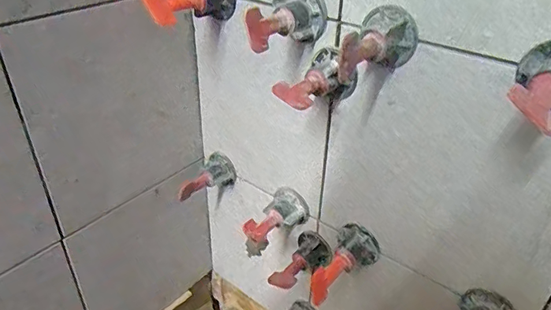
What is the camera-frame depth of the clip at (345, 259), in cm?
29.9
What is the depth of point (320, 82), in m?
0.234
